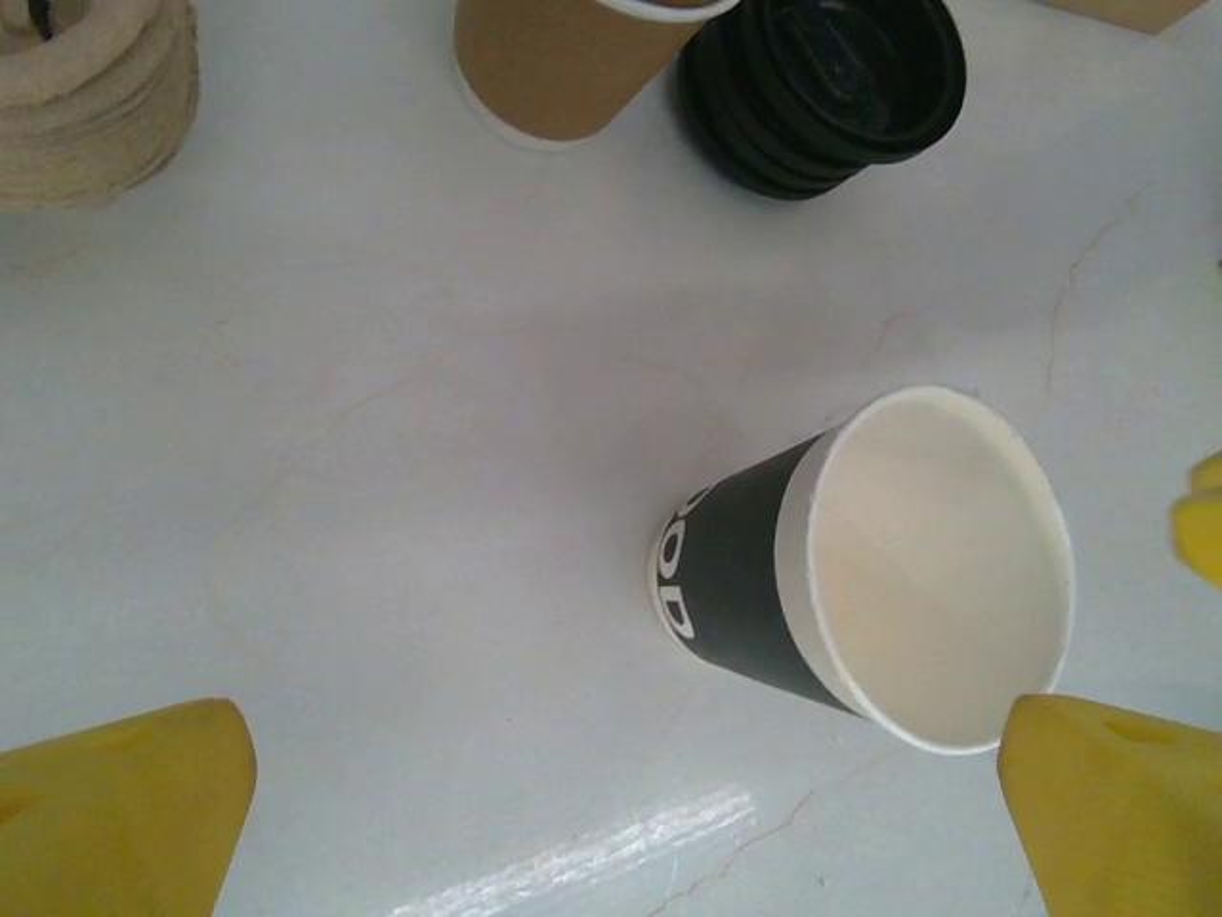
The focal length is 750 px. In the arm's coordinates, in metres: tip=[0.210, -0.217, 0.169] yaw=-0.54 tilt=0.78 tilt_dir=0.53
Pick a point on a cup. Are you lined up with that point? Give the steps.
Cup: pixel (905, 564)
Where the gripper would land if lowered straight down: (410, 673)
Offset right in the image: about 0.140 m
Offset up in the image: about 0.031 m
Image right, in the arm's axes = (cos(yaw), sin(yaw)) = (cos(-0.54), sin(-0.54)) = (0.858, -0.514)
Image up, in the arm's axes = (-sin(yaw), cos(yaw)) = (0.514, 0.858)
Move = offset right * image right + offset up * image up = 0.140 * (0.858, -0.514) + 0.031 * (0.514, 0.858) = (0.136, -0.045) m
New position = tip + move = (0.210, -0.217) + (0.136, -0.045) = (0.346, -0.262) m
Distance to move = sqrt(0.136^2 + (-0.045)^2) = 0.143 m
Lined up (within 0.02 m)? 0.143 >= 0.02, so no
